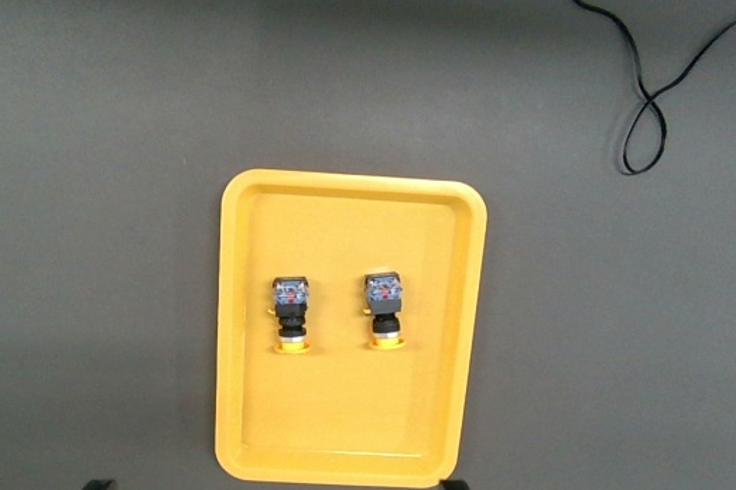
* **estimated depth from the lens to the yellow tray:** 61.7 cm.
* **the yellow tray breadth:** 26.2 cm.
